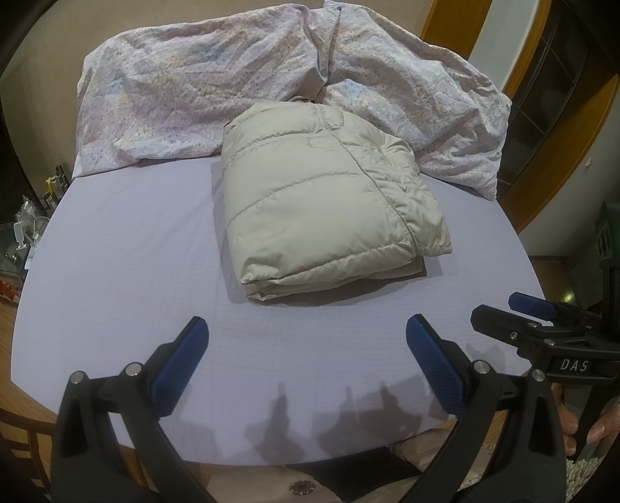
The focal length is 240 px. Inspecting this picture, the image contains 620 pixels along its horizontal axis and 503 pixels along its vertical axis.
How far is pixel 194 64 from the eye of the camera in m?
0.299

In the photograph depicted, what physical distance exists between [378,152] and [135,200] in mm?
411

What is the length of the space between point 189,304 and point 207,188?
0.677 ft

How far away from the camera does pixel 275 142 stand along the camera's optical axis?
0.925 ft

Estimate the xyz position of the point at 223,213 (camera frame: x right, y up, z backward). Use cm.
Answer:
(-13.2, 6.1, -34.6)

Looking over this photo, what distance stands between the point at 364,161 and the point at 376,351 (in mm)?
243

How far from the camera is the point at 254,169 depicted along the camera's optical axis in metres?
0.271

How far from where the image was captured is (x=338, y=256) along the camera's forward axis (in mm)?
235

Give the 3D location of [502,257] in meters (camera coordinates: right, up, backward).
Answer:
(0.464, -0.011, -0.435)

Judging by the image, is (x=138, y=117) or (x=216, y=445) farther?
(x=138, y=117)

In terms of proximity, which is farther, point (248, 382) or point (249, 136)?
point (249, 136)

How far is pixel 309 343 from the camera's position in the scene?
0.863 ft

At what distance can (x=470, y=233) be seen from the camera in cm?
45.0

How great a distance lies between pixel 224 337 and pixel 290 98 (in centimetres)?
43.5

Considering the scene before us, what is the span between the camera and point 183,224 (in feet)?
1.054

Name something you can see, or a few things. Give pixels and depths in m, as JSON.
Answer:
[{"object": "crumpled floral duvet", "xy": [233, 85], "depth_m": 0.347}, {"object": "beige puffer jacket", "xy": [326, 201], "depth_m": 0.246}, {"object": "lilac bed sheet", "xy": [128, 252], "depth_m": 0.275}]

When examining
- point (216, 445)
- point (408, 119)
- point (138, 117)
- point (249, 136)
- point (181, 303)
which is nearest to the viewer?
point (216, 445)

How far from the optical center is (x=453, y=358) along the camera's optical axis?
68mm
